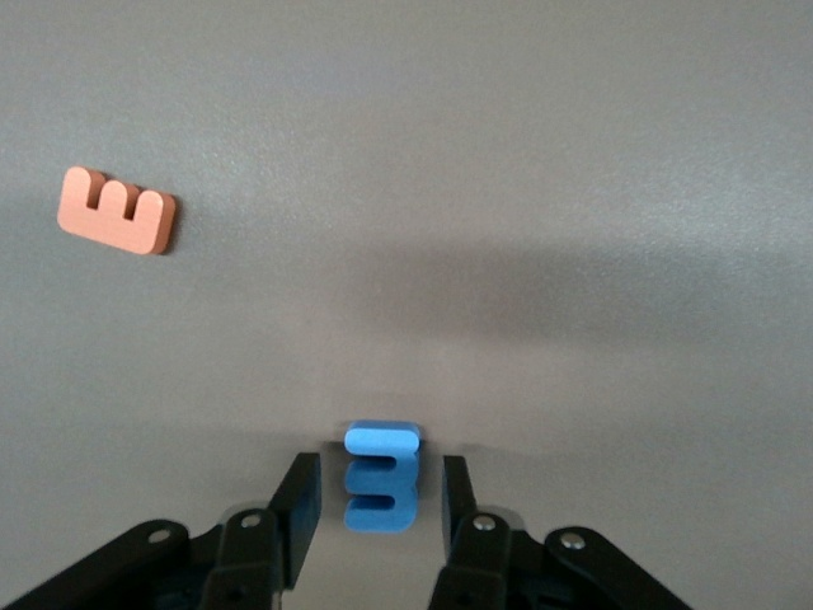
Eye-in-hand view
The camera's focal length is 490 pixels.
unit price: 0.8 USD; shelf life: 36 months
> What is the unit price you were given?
The unit price is 0.8 USD.
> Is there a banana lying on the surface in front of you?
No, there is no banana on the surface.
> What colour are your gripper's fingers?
My gripper's fingers are black.
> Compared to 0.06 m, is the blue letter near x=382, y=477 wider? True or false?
False.
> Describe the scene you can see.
I see a plain grey surface with two E-shaped pieces on it, one orange and one blue. The blue piece is between my two black gripper fingers, while the orange one lies off to the upper left.
